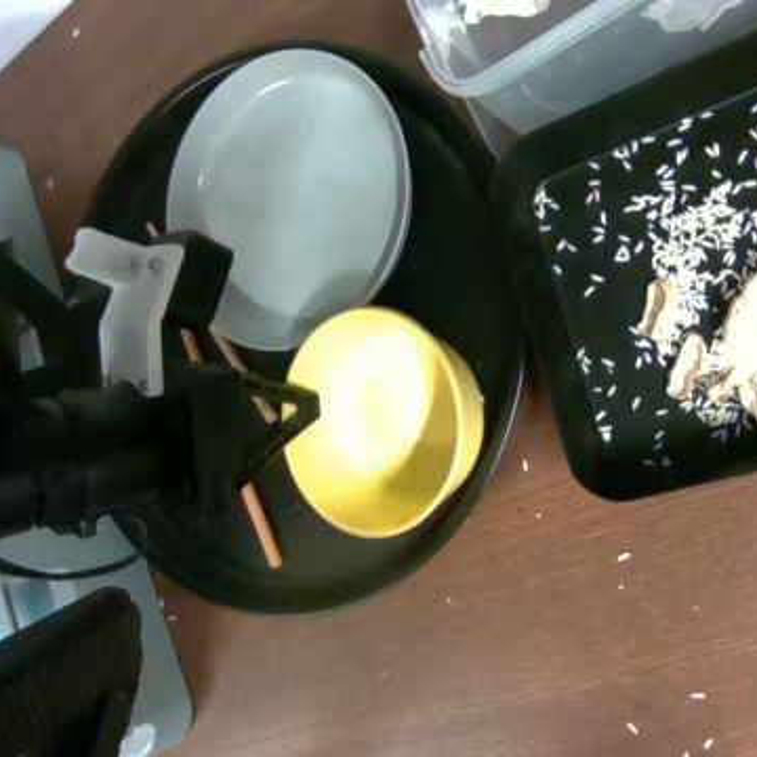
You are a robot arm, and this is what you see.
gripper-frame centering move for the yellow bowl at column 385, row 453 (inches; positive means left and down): 1.8, 5.5
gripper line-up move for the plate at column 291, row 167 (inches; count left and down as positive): 4.5, -0.4
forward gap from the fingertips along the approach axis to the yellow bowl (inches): 11.0
